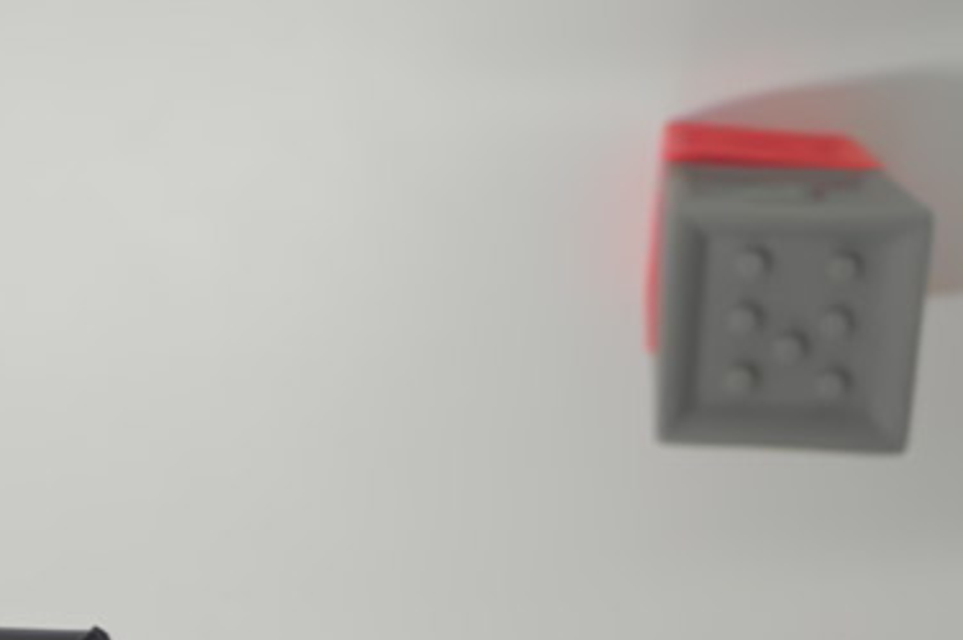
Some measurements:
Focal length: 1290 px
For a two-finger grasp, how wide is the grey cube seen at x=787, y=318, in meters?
0.056
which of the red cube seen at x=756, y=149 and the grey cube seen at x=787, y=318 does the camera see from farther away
red cube
